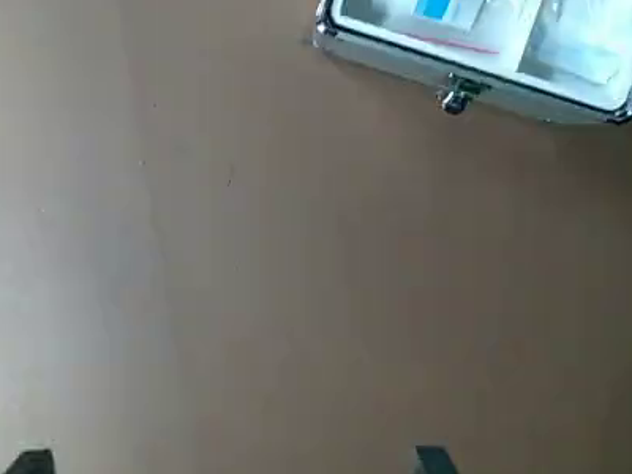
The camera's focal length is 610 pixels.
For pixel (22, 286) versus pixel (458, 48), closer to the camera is pixel (458, 48).
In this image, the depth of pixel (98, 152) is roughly 22.8 inches.
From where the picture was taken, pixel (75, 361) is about 24.2 inches away.
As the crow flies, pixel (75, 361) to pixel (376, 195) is 13.8 inches.
